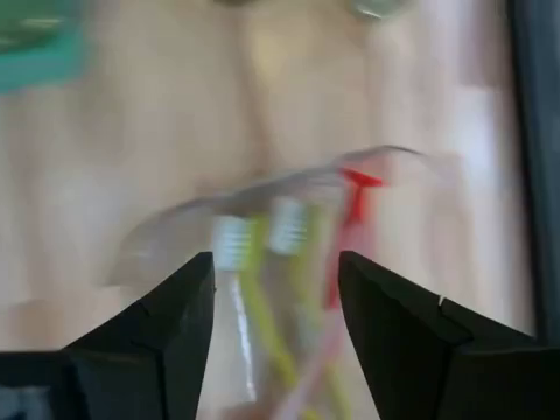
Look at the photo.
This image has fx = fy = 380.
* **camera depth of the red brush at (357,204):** 31cm
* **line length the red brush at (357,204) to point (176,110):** 16cm
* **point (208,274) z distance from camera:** 9cm
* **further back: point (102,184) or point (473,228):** point (473,228)
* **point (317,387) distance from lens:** 31cm
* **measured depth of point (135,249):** 26cm
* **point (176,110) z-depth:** 27cm
